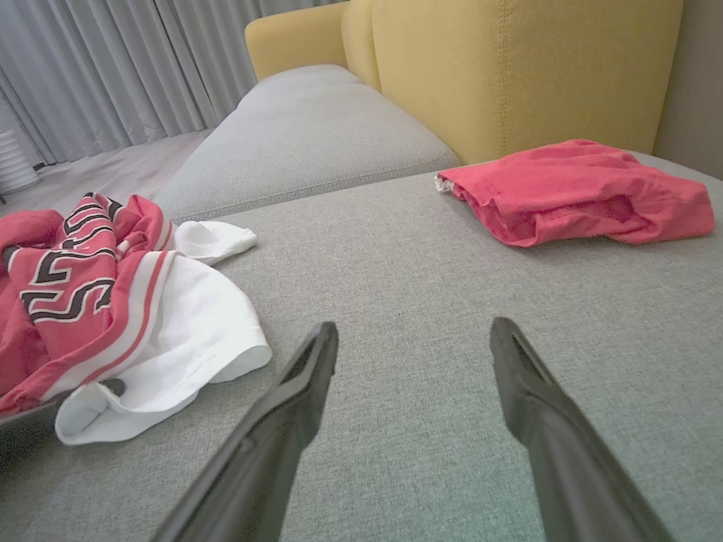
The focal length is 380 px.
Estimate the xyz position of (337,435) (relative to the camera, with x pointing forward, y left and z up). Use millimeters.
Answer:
(174, 12, -77)

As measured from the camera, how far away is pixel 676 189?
0.758 feet

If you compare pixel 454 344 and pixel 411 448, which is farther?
pixel 454 344

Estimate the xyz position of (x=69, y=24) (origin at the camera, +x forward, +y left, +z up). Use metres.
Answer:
(3.091, 2.163, 1.827)

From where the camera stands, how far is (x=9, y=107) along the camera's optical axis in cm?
327.2

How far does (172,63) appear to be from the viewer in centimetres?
328.3

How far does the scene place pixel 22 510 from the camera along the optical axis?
7.01 inches

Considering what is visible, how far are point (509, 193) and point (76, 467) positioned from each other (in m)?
0.303

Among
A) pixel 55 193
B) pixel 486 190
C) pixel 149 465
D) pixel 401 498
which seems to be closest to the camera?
pixel 401 498

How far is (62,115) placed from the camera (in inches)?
132.32

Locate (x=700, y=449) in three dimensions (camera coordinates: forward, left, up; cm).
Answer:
(13.3, -14.1, -7.4)

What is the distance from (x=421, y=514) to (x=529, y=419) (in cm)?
9.6

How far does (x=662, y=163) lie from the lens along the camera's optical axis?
38.4cm

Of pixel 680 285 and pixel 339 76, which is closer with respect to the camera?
pixel 680 285

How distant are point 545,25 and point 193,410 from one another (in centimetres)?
59.5

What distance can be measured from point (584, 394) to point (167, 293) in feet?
0.786

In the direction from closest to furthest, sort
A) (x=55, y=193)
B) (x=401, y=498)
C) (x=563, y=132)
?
(x=401, y=498) → (x=563, y=132) → (x=55, y=193)

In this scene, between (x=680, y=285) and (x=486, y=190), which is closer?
(x=680, y=285)

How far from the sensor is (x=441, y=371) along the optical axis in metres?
0.190

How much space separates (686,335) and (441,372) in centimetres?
13.3

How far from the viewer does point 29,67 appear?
3182mm

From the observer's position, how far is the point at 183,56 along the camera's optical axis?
3272mm

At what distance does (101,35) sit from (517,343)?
4068 millimetres
